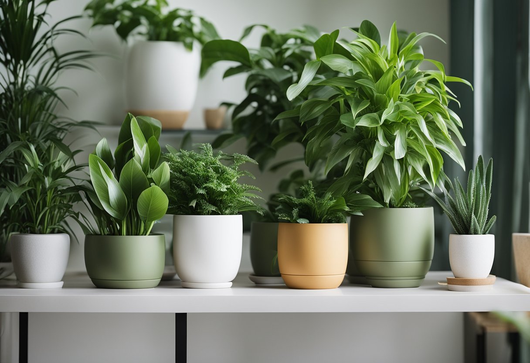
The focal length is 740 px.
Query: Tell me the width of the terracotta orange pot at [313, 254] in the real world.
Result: 0.15 m wide.
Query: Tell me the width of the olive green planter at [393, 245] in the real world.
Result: 0.18 m wide.
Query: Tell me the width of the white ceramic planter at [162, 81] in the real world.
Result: 0.19 m wide.
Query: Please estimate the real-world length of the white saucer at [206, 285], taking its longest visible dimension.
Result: Around 0.11 m, longest side.
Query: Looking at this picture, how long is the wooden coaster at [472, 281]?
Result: Roughly 0.10 m at its longest.
